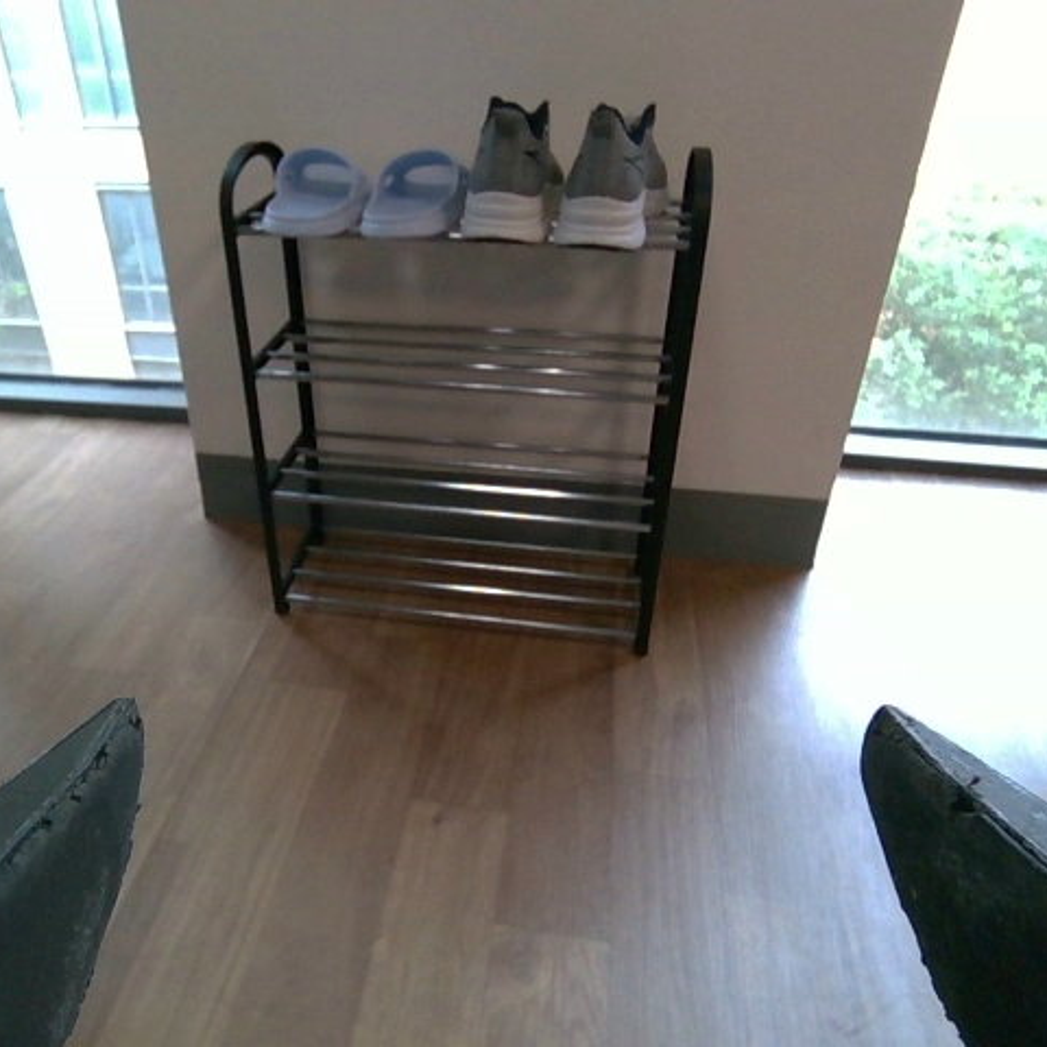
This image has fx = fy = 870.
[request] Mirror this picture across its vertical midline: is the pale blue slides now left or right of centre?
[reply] right
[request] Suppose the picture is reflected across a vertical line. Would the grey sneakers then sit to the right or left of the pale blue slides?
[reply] left
